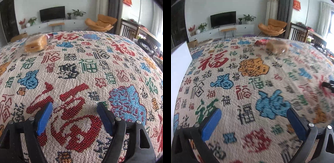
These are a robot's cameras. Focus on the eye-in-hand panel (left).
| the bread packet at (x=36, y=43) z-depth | 20.0 cm |
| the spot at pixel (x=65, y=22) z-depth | 195.8 cm |
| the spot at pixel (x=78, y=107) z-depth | 12.3 cm |
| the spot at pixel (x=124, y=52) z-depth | 27.5 cm |
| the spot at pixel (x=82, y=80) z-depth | 16.0 cm |
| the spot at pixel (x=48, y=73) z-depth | 16.5 cm |
